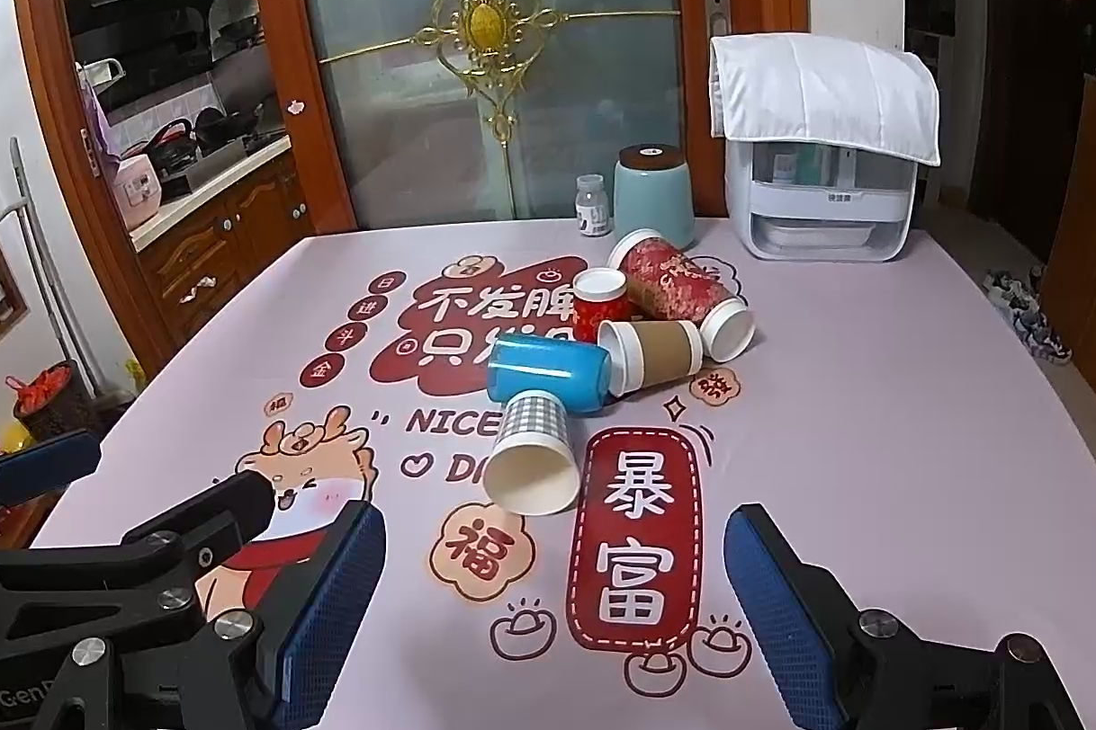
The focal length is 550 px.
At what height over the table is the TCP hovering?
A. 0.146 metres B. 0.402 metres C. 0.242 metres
C. 0.242 metres
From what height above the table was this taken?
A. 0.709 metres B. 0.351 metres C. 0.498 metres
B. 0.351 metres
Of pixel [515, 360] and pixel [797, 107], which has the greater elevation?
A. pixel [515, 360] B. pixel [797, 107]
B. pixel [797, 107]
